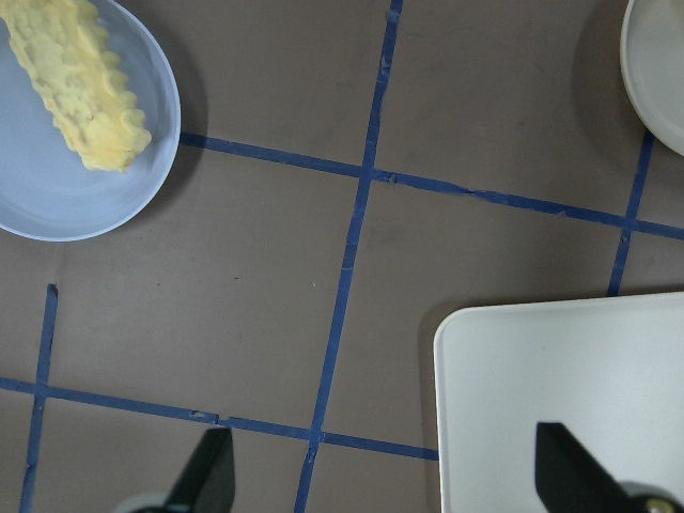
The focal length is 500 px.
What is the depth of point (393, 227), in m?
0.427
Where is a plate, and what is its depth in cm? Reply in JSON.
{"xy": [65, 186], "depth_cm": 41.5}
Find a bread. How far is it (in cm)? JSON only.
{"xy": [80, 87], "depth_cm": 36.1}
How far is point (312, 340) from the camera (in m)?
0.435
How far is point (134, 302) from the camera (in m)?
0.428
